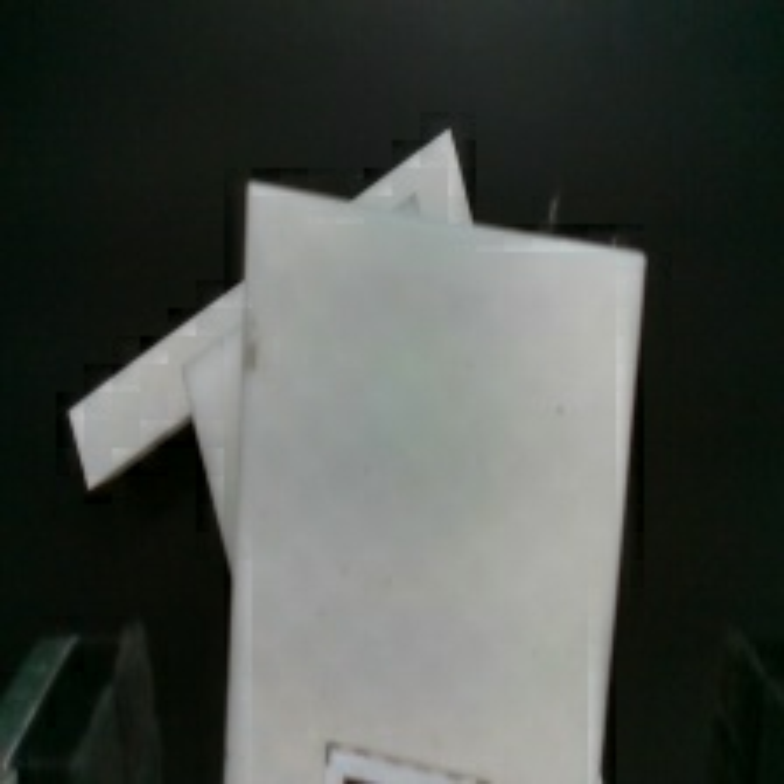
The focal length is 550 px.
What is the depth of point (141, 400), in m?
0.227
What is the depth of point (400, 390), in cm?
8.2
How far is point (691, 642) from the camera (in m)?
0.265
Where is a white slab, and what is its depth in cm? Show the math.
Position in the image: (435, 418)
Edges: (241, 484), (619, 499)
Size in pixels = √((619 − 241)² + (499 − 484)²) = 378 px
Real size ≈ 5.7 cm
Distance from the camera = focal length × real size / size in pixels = 550 × 5.7 / 378 = 8.3 cm
